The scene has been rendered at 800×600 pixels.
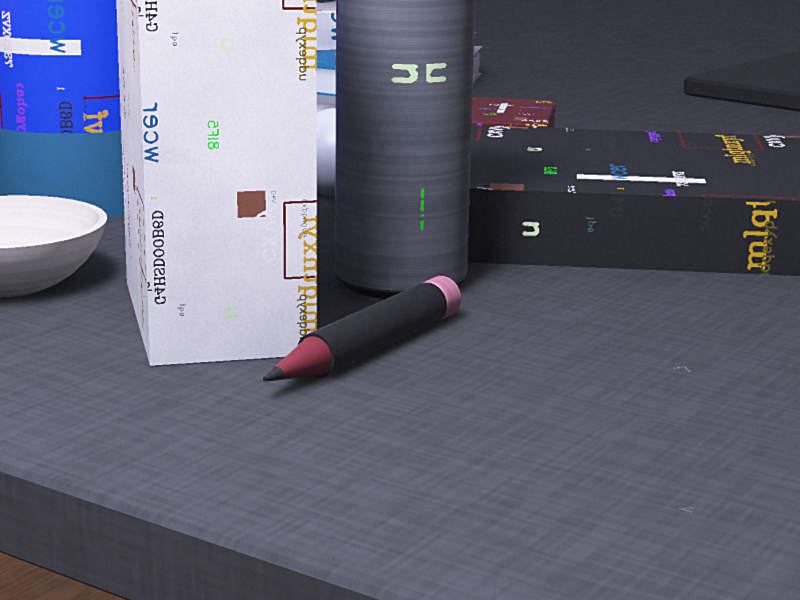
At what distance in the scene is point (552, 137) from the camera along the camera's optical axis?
0.762m

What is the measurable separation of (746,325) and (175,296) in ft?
0.702

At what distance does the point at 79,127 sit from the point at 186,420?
259 millimetres

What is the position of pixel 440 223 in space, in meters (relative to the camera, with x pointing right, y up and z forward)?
(0.016, 0.029, 0.607)

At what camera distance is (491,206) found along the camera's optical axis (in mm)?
659

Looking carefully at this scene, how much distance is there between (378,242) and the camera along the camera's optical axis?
0.606 metres

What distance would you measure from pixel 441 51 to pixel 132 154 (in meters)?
0.120

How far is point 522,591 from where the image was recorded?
390mm

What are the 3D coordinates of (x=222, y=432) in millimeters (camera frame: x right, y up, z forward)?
(-54, -41, 484)

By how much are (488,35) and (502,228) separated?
0.684 metres

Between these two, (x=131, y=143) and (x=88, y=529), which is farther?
(x=131, y=143)

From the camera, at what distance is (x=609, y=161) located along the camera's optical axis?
713 millimetres

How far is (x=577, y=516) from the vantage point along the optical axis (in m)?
0.431

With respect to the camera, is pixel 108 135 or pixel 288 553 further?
pixel 108 135

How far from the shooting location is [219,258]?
0.533 meters

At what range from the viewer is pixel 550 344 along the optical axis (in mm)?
568

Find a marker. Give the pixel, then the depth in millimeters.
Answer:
(369, 330), 543 millimeters

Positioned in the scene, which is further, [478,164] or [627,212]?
[478,164]
